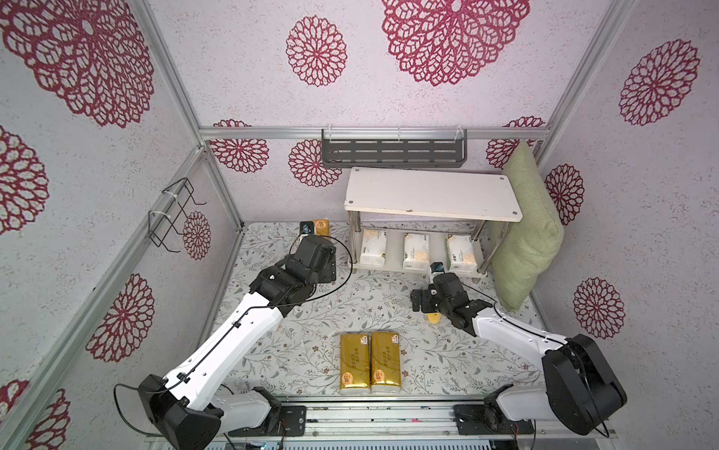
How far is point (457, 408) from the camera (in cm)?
77.5
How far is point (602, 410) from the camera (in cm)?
43.0
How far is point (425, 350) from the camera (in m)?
0.884
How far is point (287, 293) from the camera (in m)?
0.475
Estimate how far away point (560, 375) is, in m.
0.432
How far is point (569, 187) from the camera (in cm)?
89.9
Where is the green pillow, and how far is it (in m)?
(525, 247), 0.776 m
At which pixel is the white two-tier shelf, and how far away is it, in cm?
(484, 197), 82.6 cm
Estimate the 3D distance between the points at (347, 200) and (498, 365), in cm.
68.2
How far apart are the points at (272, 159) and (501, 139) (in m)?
0.842
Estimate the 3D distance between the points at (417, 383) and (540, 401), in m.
0.357
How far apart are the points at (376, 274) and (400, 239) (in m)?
0.163
